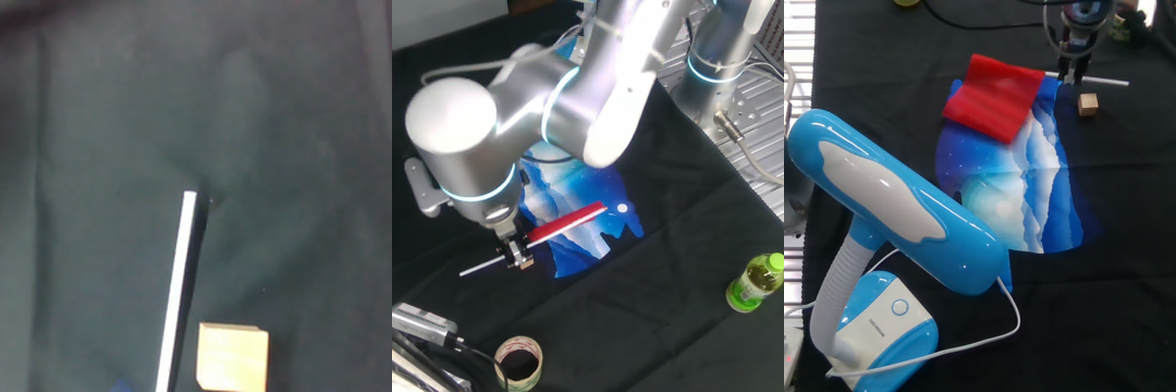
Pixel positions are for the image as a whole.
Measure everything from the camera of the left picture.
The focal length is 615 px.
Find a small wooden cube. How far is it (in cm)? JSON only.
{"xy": [235, 358], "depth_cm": 29.5}
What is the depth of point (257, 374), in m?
0.294
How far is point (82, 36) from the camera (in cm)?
32.7
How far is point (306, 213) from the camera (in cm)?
32.6
